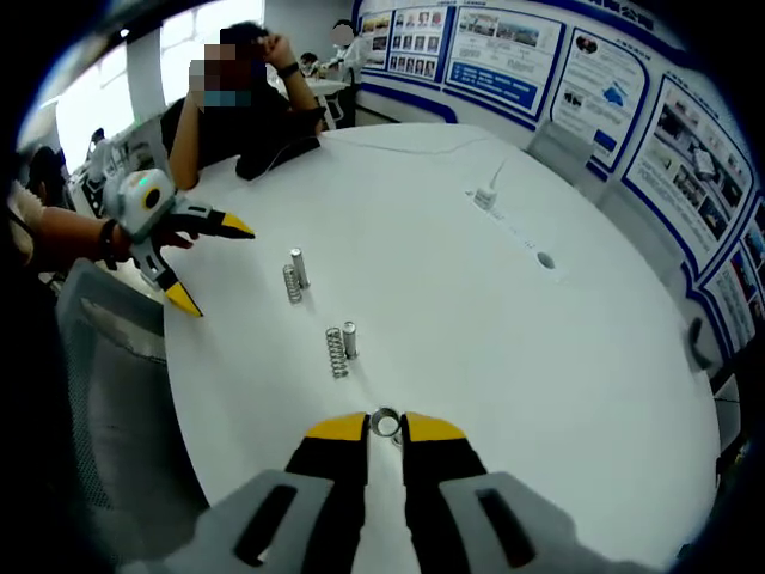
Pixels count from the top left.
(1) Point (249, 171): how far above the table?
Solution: approx. 15 mm
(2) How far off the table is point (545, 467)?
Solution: approx. 0 mm
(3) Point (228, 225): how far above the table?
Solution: approx. 71 mm
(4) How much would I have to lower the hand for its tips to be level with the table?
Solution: approx. 113 mm
